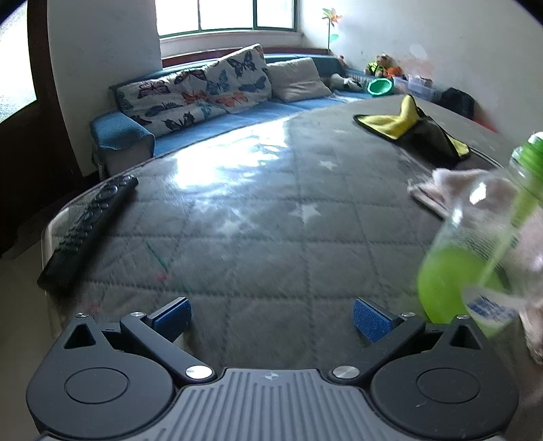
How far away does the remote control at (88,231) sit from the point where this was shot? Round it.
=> approx. 19 cm
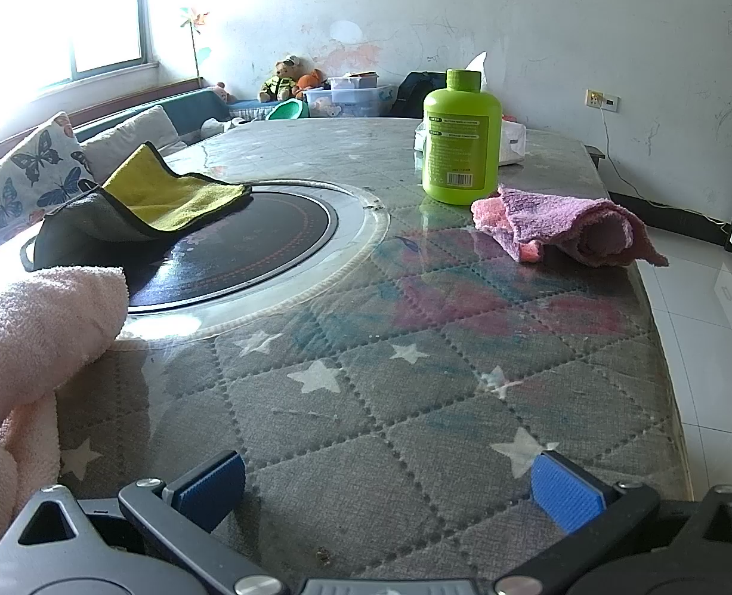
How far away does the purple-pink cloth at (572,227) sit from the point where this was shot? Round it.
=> approx. 26 cm
